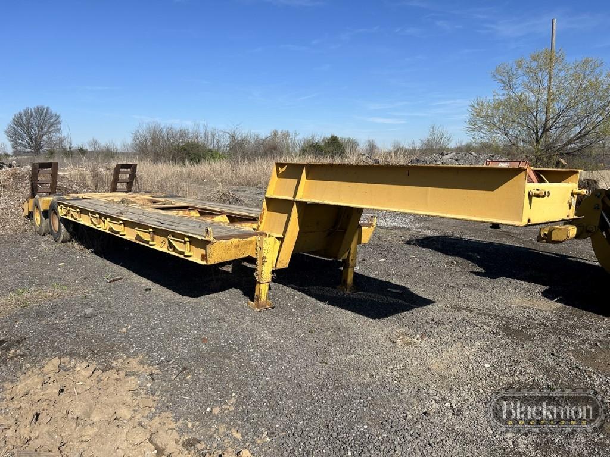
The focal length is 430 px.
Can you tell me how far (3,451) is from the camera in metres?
2.53

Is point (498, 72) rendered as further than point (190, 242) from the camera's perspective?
Yes

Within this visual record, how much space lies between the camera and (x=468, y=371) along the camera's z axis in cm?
365

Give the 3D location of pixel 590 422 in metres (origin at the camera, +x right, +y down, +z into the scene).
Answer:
(1.99, 1.35, 2.98)

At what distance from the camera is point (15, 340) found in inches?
158

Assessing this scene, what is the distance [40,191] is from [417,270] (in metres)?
8.76

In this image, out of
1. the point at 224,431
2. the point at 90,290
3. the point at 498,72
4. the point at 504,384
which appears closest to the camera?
the point at 224,431

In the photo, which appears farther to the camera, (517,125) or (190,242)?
(517,125)

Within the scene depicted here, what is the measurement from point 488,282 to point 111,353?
509cm

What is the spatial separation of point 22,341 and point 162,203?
4.09 meters

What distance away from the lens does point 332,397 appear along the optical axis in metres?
3.19

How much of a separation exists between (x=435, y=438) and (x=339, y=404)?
69 cm

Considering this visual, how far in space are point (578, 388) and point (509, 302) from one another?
2.14 m

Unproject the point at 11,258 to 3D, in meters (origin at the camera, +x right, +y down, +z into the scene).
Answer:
(-4.93, 0.50, 7.19)

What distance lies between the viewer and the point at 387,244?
8.64 m

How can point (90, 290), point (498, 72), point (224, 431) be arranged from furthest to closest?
point (498, 72) > point (90, 290) > point (224, 431)

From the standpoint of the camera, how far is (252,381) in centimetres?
338

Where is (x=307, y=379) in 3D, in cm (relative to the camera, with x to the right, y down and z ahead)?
(2, 121, 344)

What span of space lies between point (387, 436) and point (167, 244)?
3.02m

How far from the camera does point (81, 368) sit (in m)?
3.51

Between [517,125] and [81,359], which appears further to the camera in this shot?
[517,125]

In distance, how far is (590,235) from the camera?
5.68m

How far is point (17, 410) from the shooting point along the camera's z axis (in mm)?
2939
